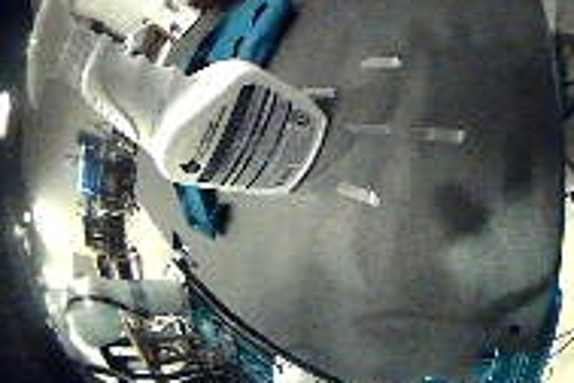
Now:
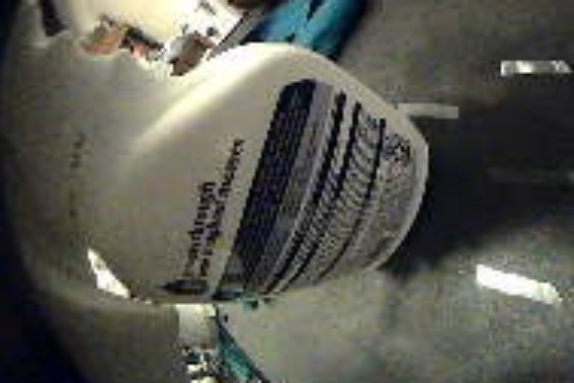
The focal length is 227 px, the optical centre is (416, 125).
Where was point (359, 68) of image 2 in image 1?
[286, 64]
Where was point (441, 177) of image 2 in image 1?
[326, 131]
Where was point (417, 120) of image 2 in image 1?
[315, 98]
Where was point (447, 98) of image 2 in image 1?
[334, 83]
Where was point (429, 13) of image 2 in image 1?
[333, 24]
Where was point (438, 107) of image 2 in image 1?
[328, 89]
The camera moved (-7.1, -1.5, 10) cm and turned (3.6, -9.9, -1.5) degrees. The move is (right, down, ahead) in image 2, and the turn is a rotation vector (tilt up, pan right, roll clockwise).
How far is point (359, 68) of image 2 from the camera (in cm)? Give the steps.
Same point in image 1: (286, 64)
Lens distortion: too large to triangulate
Depth by eye ≈ 21.2 cm
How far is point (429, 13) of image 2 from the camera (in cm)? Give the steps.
Same point in image 1: (333, 24)
Lens distortion: too large to triangulate
Depth by eye ≈ 20.1 cm
